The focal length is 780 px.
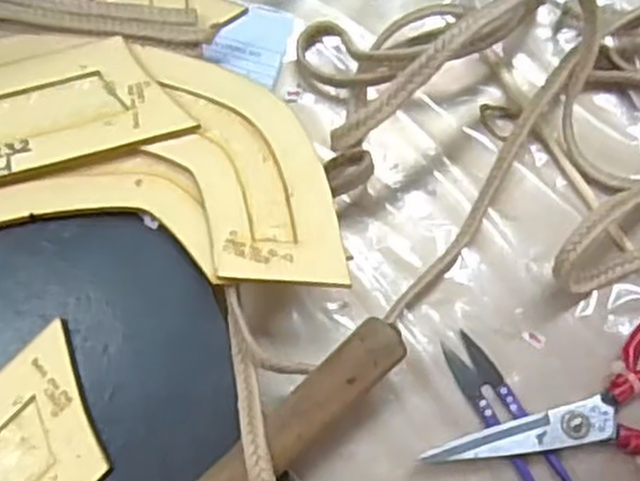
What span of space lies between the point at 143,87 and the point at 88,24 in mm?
59

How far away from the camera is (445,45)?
353 mm

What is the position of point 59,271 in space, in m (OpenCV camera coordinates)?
(-0.128, 0.015, 0.382)

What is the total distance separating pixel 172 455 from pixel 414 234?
0.550 feet

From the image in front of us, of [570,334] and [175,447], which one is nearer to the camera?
[175,447]

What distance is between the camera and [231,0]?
44.9 centimetres

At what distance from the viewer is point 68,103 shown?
1.313 ft

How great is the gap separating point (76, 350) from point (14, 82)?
149 millimetres

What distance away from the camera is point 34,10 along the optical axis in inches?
16.93

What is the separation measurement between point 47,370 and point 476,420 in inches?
8.20

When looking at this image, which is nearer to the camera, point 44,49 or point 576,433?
point 576,433

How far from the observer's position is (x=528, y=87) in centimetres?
43.5

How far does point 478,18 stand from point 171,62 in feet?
0.517

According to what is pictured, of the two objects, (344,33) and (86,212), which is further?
(344,33)

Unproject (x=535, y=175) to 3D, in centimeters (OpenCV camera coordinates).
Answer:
(11.4, -3.4, 42.2)

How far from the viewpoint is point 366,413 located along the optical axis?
0.391 m

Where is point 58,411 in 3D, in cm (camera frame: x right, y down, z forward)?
(-12.2, 7.9, 35.9)

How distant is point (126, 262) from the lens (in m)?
0.385

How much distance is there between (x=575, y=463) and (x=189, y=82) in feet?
0.888

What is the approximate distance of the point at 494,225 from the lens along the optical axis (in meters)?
0.416

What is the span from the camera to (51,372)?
0.364m
